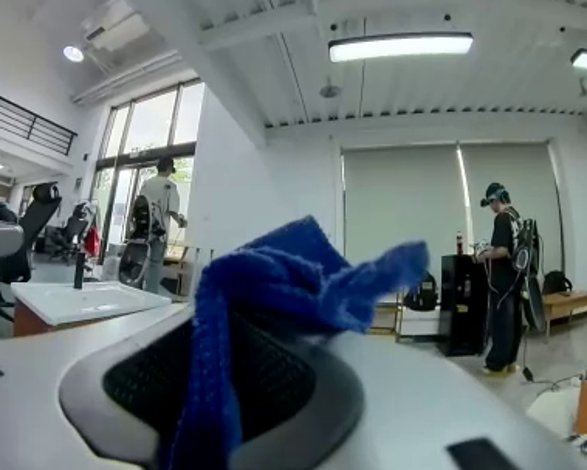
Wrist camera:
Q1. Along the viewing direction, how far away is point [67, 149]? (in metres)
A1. 4.32 m

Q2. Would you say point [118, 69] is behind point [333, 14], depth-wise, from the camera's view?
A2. yep

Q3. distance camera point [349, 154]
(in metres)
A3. 3.29 m

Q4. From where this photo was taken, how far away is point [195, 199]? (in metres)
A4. 3.47 m

